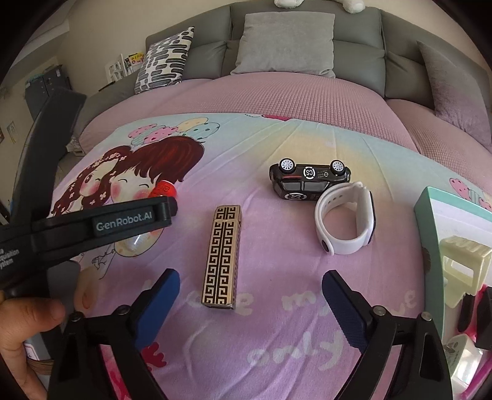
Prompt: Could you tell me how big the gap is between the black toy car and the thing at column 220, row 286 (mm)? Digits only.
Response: 33

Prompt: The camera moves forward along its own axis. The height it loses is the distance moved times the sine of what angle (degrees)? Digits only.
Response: 48

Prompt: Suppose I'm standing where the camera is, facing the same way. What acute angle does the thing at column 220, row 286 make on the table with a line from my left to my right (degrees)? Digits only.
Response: 87

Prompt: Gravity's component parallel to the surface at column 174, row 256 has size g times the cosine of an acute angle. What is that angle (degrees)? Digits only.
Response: 90

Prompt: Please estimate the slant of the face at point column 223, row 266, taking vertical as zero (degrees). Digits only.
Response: 88

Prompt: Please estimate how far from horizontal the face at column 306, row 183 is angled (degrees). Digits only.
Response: 51

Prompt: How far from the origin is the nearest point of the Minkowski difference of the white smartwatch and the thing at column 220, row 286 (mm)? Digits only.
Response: 56

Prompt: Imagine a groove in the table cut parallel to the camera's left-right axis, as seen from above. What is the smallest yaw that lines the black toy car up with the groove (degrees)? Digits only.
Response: 7

